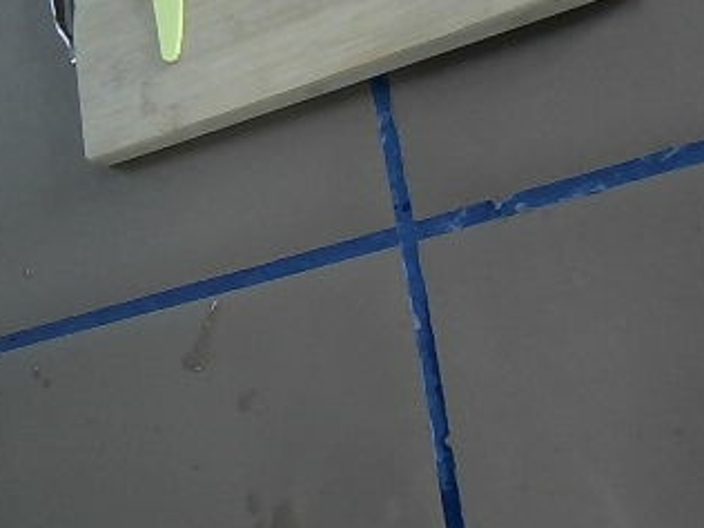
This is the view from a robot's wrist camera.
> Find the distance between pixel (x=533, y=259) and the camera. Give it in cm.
Maybe 47.3 centimeters.
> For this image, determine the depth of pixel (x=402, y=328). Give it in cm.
50.6 centimeters from the camera.
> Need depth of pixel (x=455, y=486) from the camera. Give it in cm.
Estimated at 48.4 centimeters.
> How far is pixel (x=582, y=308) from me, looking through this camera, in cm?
45.8 centimeters.
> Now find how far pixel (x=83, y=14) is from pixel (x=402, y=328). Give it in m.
Close to 0.276 meters.
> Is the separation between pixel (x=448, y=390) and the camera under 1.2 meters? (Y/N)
Y.
